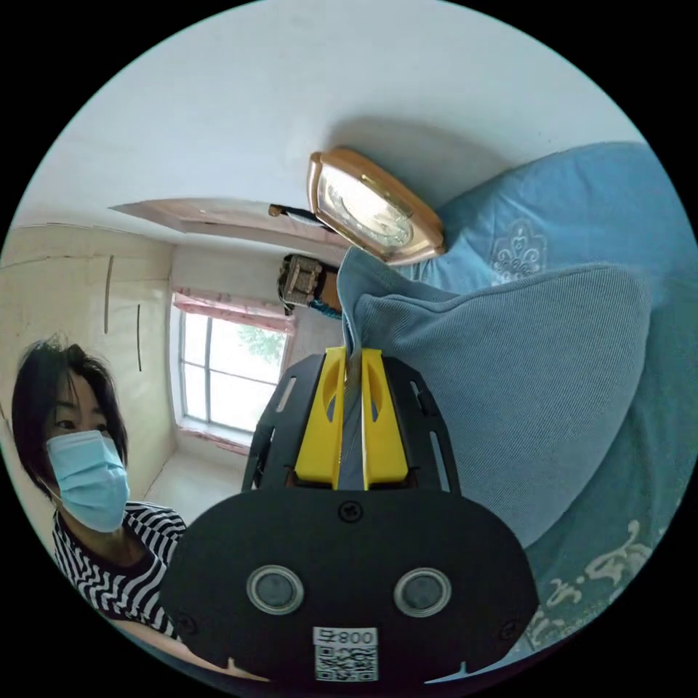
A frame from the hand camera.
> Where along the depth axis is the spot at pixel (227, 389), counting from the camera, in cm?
362.9 centimeters.
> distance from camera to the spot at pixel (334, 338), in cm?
330.7 centimeters.
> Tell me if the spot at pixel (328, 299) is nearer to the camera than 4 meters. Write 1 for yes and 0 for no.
1
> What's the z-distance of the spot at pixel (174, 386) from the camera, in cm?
325.9 centimeters.
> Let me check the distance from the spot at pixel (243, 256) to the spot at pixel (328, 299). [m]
1.685 meters.
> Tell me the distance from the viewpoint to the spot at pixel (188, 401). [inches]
143.3 inches.
